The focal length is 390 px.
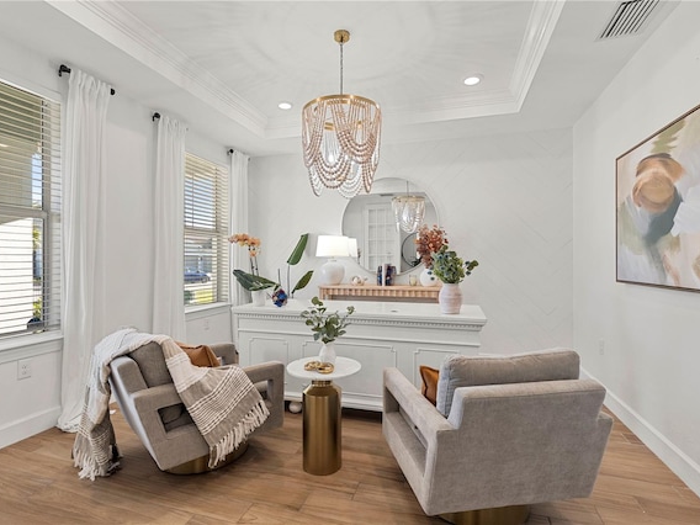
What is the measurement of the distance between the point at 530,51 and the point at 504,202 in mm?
1849

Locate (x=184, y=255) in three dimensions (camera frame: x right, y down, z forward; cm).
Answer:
(-183, -8, 431)

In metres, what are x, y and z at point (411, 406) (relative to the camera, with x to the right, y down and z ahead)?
(0.28, 0.66, 1.82)

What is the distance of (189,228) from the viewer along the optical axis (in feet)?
14.6

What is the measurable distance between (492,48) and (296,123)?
89.9 inches

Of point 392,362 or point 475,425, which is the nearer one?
point 475,425

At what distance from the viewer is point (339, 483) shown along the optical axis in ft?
7.07

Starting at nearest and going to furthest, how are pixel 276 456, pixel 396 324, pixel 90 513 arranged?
pixel 90 513
pixel 276 456
pixel 396 324

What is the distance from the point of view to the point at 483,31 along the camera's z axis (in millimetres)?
2853

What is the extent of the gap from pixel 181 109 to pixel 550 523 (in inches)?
165

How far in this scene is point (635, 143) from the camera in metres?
2.79

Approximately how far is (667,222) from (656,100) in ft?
2.70

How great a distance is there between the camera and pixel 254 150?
5179 millimetres

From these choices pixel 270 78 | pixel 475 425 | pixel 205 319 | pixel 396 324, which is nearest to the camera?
pixel 475 425

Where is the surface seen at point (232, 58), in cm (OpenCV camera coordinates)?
(-97, -168, 322)

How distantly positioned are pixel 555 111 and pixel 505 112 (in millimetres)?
451

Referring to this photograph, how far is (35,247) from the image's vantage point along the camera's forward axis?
9.24 feet

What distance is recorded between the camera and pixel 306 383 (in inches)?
125

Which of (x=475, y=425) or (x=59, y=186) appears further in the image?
(x=59, y=186)

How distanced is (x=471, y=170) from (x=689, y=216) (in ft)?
8.71

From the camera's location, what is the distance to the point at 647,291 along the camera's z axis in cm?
265

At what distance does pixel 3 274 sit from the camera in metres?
2.58
